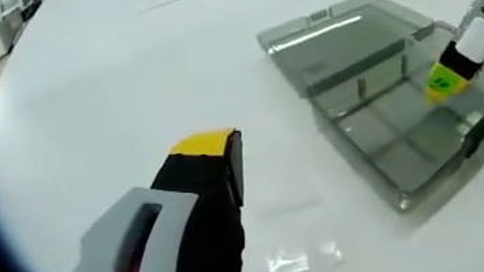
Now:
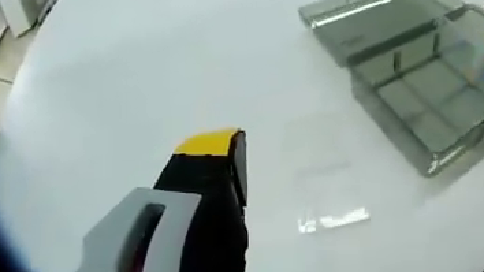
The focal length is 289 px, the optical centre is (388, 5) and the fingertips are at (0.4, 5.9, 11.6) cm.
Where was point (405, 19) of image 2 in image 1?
[370, 42]
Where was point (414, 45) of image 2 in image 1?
[380, 70]
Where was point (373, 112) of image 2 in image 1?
[339, 146]
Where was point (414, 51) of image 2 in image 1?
[381, 75]
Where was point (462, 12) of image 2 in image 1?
[431, 31]
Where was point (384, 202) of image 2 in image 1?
[357, 242]
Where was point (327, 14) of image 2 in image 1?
[287, 38]
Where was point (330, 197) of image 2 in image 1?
[300, 236]
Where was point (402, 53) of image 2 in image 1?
[367, 79]
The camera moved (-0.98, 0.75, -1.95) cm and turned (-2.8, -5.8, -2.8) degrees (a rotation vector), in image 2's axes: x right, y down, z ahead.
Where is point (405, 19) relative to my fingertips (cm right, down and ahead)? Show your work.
In image 1: (370, 42)
Lens distortion: small
Corrected for the turn = (370, 42) rotated by (2.8, 5.8, 2.8) degrees = (398, 27)
Shift in y = 27 - 19 = 8 px, too small to triangulate
Depth ≈ 31.9 cm
Right of the camera = (x - centre x) · depth / focal length = (405 - 388) · 31.9 / 289 = 1.9 cm
Down from the camera = (y - centre y) · depth / focal length = (19 - 5) · 31.9 / 289 = 1.5 cm
From the fingertips = (right, down, depth) - fingertips = (1.9, 1.5, 31.9) - (0.4, 5.9, 11.6) = (1.5, -4.4, 20.3) cm
Between the fingers? no
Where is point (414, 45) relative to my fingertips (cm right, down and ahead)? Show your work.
In image 1: (380, 70)
Lens distortion: small
Corrected for the turn = (380, 70) rotated by (2.8, 5.8, 2.8) degrees = (406, 56)
Shift in y = 56 - 45 = 11 px
Pixels from centre = 56 - 5 = 51 px
Depth = (focal length · move down - pixels from centre · move ahead) / shift = (289 · 0.75 - 51 · (-1.95)) / 11 = (216.75 - (-99.45)) / 11 = 316.2 / 11 = 28.7 cm
Right of the camera = (x - centre x) · depth / focal length = (414 - 388) · 28.7 / 289 = 2.6 cm
Down from the camera = (y - centre y) · depth / focal length = (45 - 5) · 28.7 / 289 = 4.0 cm
From the fingertips = (right, down, depth) - fingertips = (2.6, 4.0, 28.7) - (0.4, 5.9, 11.6) = (2.2, -1.9, 17.1) cm
Between the fingers? no
